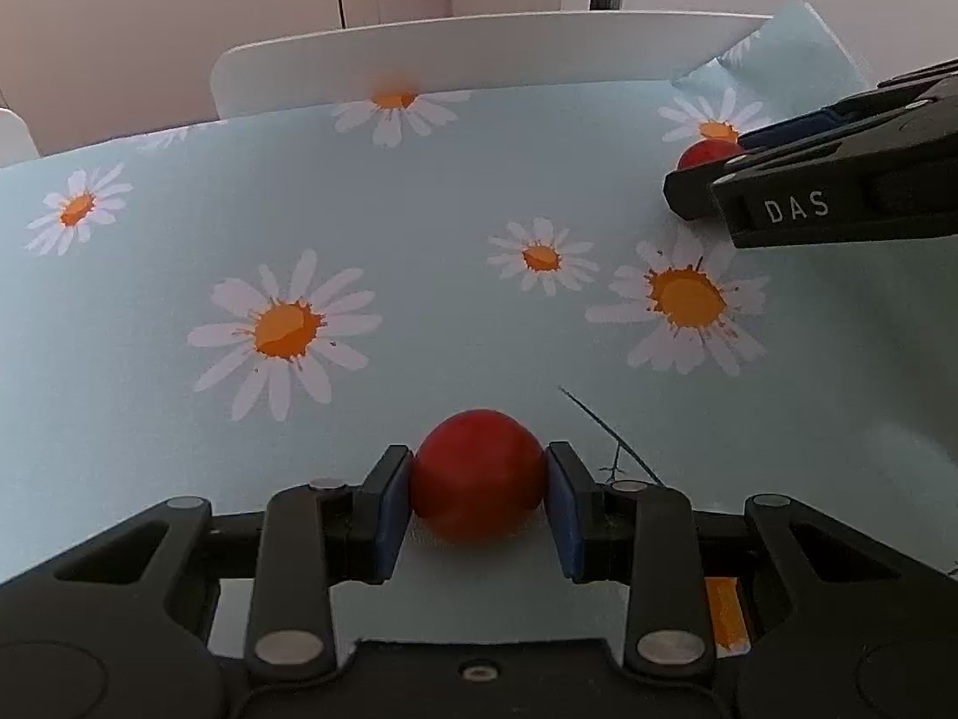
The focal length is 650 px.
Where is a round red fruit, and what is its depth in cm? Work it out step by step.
Location: (479, 473)
Endpoints: (478, 409), (478, 544)
Size in the image = 544 − 409 = 135 px
Real size ≈ 3.1 cm
Depth = focal length × real size ÷ size in the image = 650 × 3.1 ÷ 135 = 14.9 cm
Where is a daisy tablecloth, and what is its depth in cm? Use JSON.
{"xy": [281, 234], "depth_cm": 23.3}
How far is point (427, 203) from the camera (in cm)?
24.3
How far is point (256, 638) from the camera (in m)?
0.062
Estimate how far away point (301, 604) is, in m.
0.069
